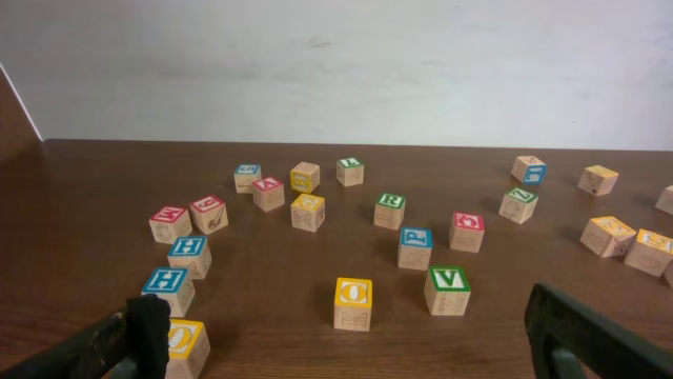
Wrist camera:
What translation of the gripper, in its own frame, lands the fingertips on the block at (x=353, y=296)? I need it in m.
0.015 m right, 0.130 m down, 0.144 m forward
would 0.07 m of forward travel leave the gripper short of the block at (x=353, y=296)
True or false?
true
